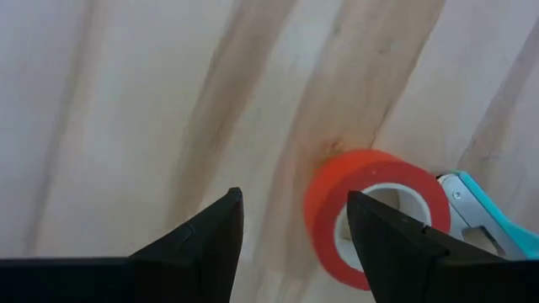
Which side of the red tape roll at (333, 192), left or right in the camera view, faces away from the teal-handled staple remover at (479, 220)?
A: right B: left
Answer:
B
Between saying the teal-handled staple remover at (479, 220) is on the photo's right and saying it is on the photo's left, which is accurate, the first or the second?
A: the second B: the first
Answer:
B
